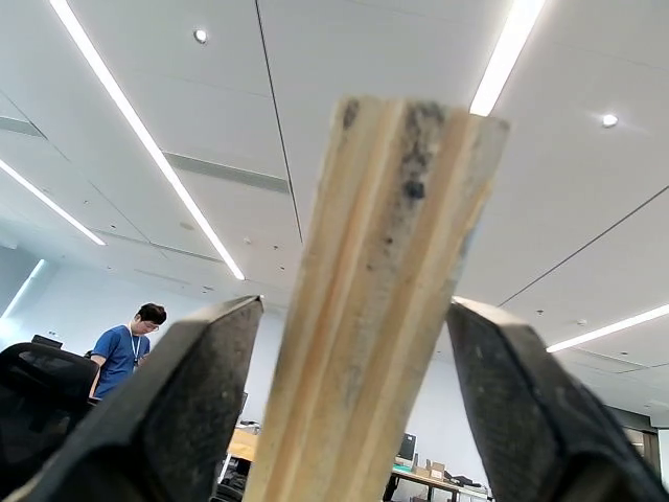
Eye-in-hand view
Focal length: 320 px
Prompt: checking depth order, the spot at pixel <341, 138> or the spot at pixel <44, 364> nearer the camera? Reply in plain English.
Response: Looks like the spot at pixel <341, 138>.

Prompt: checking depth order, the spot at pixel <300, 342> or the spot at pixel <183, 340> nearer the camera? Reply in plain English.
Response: Looks like the spot at pixel <183, 340>.

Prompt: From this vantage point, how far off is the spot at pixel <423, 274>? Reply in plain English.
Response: I'd say 3.1 inches.

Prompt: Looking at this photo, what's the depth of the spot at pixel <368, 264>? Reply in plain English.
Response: Approximately 3.0 inches.

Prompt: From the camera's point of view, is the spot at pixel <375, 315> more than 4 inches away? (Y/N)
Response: N

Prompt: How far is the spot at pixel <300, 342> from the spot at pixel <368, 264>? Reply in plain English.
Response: I get 1.2 inches.

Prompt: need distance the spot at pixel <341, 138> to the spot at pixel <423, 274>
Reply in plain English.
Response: roughly 1.6 inches

